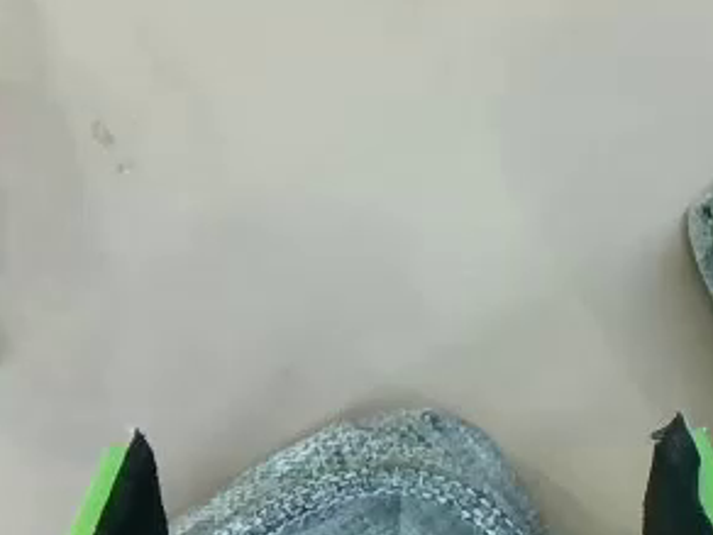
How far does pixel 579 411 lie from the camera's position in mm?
232

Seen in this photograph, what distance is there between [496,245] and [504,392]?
40mm

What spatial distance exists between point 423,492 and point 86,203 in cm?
15.3

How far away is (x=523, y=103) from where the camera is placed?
0.787 ft

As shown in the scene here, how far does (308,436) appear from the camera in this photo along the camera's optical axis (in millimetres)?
242

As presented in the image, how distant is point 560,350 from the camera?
234 millimetres

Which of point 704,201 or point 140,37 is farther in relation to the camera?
point 140,37

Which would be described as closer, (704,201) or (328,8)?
(704,201)

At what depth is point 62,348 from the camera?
0.257 meters

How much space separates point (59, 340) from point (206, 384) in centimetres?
4.9

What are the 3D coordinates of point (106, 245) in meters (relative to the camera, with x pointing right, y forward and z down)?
(-0.074, 0.256, -0.006)

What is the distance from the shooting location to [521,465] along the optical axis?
234 millimetres

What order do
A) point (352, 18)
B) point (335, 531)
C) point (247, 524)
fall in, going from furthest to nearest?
point (352, 18)
point (335, 531)
point (247, 524)

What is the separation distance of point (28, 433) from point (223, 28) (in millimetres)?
137

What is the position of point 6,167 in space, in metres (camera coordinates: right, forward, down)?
(-0.110, 0.263, -0.031)

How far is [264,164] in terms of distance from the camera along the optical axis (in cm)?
25.0

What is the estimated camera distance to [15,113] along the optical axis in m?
0.264

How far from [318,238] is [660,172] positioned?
3.80 inches

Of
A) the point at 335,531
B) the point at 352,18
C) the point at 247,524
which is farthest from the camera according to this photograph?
the point at 352,18

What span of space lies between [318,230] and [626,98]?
0.307 ft

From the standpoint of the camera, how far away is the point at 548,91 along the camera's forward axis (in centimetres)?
23.9

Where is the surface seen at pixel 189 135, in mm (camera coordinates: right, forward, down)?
(-49, 254, -38)

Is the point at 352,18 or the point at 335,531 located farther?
the point at 352,18
